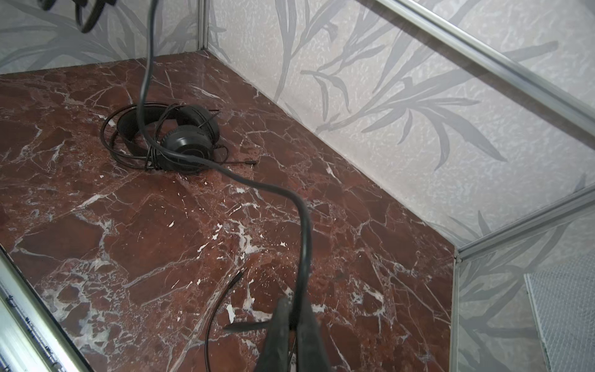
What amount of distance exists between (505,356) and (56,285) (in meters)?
0.801

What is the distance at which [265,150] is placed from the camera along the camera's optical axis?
0.614 meters

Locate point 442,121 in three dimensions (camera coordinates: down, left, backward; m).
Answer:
(-0.166, -0.410, -0.561)

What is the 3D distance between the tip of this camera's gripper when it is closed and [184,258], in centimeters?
34.7

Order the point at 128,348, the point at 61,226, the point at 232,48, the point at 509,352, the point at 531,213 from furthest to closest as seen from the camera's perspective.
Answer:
the point at 232,48
the point at 531,213
the point at 509,352
the point at 61,226
the point at 128,348

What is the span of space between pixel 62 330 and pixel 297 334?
1.291 ft

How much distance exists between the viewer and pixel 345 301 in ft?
1.421

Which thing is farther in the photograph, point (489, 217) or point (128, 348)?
point (489, 217)

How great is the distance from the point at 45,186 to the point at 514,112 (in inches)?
37.99

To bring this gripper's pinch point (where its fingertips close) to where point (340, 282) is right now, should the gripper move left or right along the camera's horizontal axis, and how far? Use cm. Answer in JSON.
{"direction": "right", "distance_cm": 11.1}

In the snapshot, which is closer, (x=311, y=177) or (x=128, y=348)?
(x=128, y=348)

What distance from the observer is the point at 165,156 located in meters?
0.412

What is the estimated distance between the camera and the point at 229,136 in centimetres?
59.9

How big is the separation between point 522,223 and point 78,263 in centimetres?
96.1

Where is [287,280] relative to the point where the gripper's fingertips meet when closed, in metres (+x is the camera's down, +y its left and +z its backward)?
(0.124, 0.003, -0.323)

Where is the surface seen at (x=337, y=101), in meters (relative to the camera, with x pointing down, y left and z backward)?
(-0.265, -0.157, -0.694)

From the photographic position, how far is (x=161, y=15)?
0.714 metres

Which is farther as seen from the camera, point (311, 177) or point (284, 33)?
point (284, 33)

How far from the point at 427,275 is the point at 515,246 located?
250 mm

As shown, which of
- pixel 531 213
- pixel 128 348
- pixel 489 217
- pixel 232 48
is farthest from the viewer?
pixel 232 48

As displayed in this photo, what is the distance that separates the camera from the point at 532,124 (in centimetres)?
47.0

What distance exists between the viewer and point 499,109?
1.607 ft

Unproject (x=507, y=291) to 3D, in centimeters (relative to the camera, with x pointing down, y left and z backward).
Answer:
(23.3, -52.1, -49.9)

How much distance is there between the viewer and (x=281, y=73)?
75.7 centimetres

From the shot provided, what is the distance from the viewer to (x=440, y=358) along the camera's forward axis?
0.430 meters

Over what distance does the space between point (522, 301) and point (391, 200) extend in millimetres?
343

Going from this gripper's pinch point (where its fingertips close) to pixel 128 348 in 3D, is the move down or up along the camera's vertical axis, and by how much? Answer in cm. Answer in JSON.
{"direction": "down", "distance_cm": 15.8}
